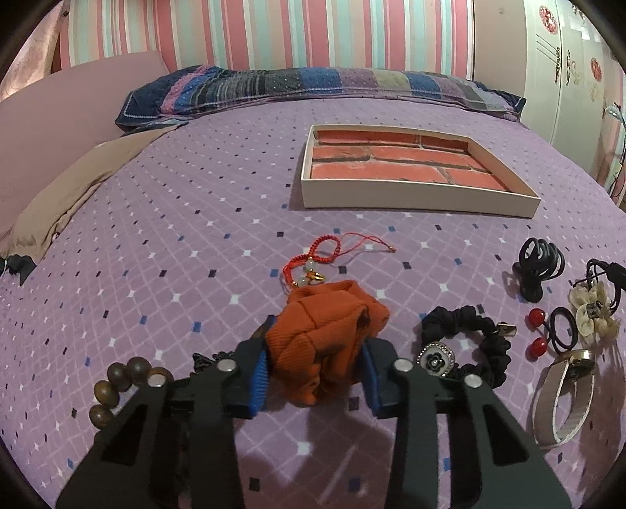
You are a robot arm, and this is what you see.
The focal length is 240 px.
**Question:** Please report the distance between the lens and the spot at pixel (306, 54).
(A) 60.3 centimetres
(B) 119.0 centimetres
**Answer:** (B) 119.0 centimetres

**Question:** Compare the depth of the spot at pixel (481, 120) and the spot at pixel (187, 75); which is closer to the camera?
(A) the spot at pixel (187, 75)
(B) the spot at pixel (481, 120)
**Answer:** (B) the spot at pixel (481, 120)

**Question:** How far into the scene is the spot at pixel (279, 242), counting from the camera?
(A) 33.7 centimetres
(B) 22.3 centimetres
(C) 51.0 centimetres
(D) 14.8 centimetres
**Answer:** (B) 22.3 centimetres

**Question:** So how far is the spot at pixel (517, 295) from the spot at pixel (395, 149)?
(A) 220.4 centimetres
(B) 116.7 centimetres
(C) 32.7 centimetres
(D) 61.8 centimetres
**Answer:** (C) 32.7 centimetres

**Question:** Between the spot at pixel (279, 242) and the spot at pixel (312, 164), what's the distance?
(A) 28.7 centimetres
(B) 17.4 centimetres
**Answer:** (B) 17.4 centimetres

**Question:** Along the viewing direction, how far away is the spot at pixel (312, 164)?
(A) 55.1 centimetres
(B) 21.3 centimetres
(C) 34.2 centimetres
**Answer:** (C) 34.2 centimetres

